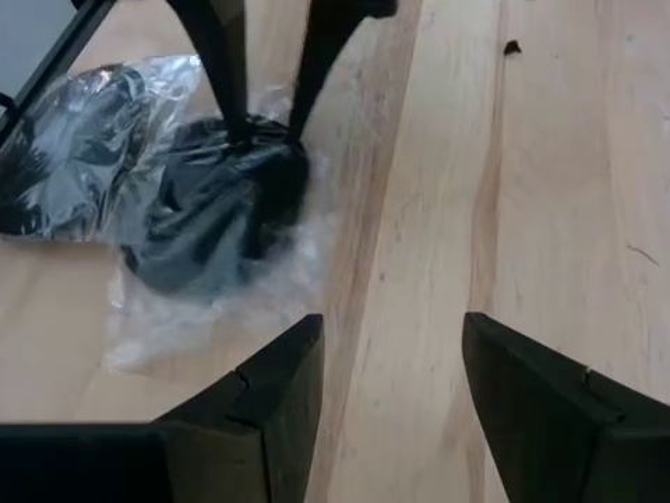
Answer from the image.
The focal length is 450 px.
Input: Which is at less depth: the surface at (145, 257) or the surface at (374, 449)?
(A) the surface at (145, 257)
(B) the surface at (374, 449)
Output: B
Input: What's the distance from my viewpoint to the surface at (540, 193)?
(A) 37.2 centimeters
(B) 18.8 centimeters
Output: B
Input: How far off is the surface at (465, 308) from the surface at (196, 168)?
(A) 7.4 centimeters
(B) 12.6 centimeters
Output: B
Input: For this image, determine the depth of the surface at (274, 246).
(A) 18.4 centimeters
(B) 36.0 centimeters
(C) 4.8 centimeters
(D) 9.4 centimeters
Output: A
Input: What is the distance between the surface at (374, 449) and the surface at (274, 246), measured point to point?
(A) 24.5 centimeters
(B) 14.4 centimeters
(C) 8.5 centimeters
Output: C
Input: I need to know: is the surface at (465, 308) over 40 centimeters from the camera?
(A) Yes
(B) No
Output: B
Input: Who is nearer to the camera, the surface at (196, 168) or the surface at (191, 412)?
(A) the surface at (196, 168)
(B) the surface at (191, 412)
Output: B
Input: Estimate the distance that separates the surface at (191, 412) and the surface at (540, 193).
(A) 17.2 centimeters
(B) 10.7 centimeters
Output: A
